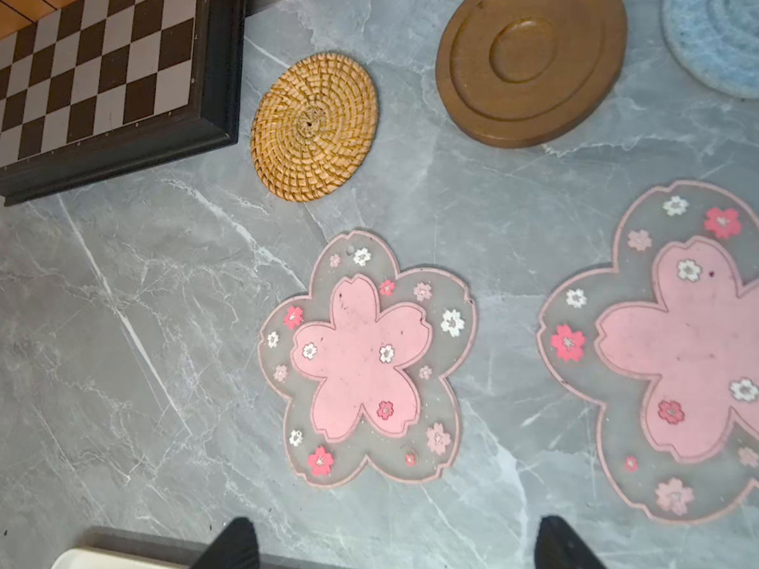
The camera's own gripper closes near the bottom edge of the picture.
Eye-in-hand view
Prompt: How far to go forward till I'm level with the tan rattan coaster at pixel (313, 129)? Reply in plain English.
Response: 27.3 cm from the fingertips.

Prompt: How far apart sideways are the gripper tips and the blossom coaster at pixel (734, 333), and in what direction? Reply in plain English.
Response: It comes to 16.2 cm right.

Prompt: How far does the chessboard at pixel (111, 83) sit from the gripper fingertips? Reply in plain English.
Response: I'd put it at 42.2 cm.

Prompt: Right or left: which way to slide the gripper toward the tan rattan coaster at pixel (313, 129)? Reply in plain English.
Response: Left!

